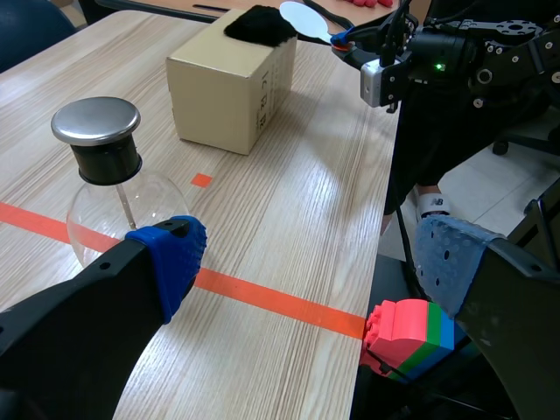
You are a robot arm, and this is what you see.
**Question:** what is the distance from camera to pixel 353,162 minus the distance to pixel 507,367
No need to be exact.
**Answer:** 0.35m.

**Question:** what is the distance from camera to pixel 325,12 minus the distance to pixel 340,341
No need to be exact.
**Answer:** 0.44m.

**Question:** what is the distance from camera to pixel 321,224 minus the distance to pixel 101,106
No need to be exact.
**Answer:** 0.15m.

**Question:** distance from camera to pixel 311,189? No need to be exact.
**Answer:** 0.39m.

**Question:** Work out how far pixel 321,224 is from pixel 311,189. No need to be exact.
**Answer:** 0.05m.

**Question:** Between pixel 325,12 and pixel 101,106, how far is it? No need to be exact.
**Answer:** 0.66m.

